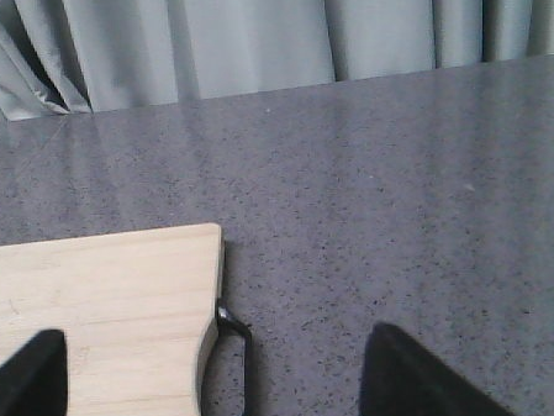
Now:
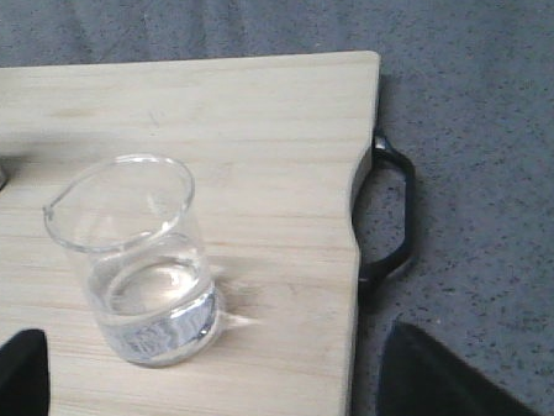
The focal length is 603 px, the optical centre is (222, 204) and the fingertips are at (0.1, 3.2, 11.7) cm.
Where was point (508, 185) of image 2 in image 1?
[332, 342]
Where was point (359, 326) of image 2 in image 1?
out of view
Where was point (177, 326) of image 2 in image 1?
out of view
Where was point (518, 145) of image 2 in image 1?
[339, 302]
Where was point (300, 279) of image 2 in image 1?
out of view
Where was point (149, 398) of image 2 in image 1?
out of view
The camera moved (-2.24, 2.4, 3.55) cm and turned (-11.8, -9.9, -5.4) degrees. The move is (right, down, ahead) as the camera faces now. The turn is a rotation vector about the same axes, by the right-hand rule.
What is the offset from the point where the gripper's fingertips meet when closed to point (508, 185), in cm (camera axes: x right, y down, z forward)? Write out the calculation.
In image 1: (332, 342)
Lens distortion: small
Without the rotation = (332, 342) rotated by (11.8, 9.9, 5.4) degrees = (432, 234)
Parallax in x = 432 - 508 = -76 px
Pixels from centre = 432 - 222 = 210 px
Depth = (focal length * move right - pixels from centre * move ahead) / parallax = (603 * (-2.24) - 210 * 3.55) / (-76) = (-1350.72 - 745.5) / (-76) = -2096.22 / (-76) = 27.6 cm
Right of the camera = (x - centre x) * depth / focal length = (508 - 222) * 27.6 / 603 = 13.1 cm
Down from the camera = (y - centre y) * depth / focal length = (185 - 204) * 27.6 / 603 = -0.9 cm
Offset = (right, down, depth) - fingertips = (13.1, -0.9, 27.6) - (0.1, 3.2, 11.7) = (13.0, -4.1, 15.9) cm
Between the fingers? no
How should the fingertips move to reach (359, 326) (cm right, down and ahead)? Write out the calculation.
In image 1: out of view, so can't triangulate
Estimated depth: about 23.4 cm
Right of the camera = (x - centre x) * depth / focal length = (359 - 222) * 23.4 / 603 = 5.3 cm
Down from the camera = (y - centre y) * depth / focal length = (326 - 204) * 23.4 / 603 = 4.7 cm
Offset = (right, down, depth) - fingertips = (5.3, 4.7, 23.4) - (0.1, 3.2, 11.7) = (5.2, 1.5, 11.7) cm
Between the fingers? no
